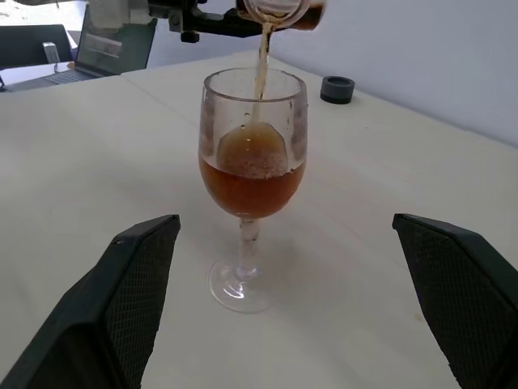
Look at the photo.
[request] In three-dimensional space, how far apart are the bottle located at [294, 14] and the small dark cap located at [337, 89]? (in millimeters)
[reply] That's roughly 464 millimetres.
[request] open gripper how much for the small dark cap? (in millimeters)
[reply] My estimate is 63 millimetres.
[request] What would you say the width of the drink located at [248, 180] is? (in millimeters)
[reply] About 57 millimetres, judging by the image.
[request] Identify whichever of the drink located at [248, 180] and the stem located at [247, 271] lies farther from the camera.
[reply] The stem is more distant.
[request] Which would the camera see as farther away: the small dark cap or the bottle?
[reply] Looks like the small dark cap.
